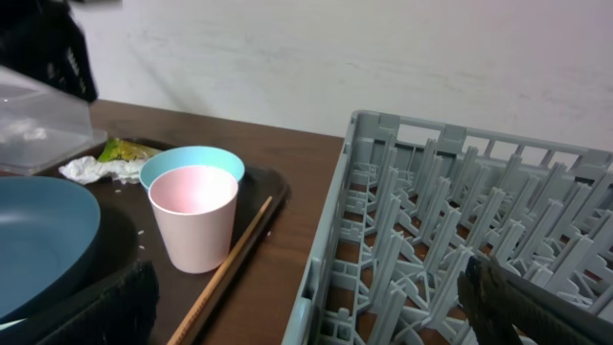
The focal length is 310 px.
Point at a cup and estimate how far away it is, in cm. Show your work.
Location: (192, 191)
Edges: (193, 166), (193, 272)
Apparent size = 272 - 166 = 106 px
True size: about 9.9 cm
Depth = focal length * true size / apparent size = 310 * 9.9 / 106 = 29.0 cm
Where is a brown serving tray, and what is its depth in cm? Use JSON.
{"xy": [126, 210], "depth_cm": 36.3}
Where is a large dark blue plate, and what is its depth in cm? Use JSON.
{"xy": [50, 209], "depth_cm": 32.3}
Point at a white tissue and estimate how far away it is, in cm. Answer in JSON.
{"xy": [83, 171], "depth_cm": 40.0}
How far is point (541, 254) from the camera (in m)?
0.351
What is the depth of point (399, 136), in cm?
52.0
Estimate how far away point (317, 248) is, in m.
0.206
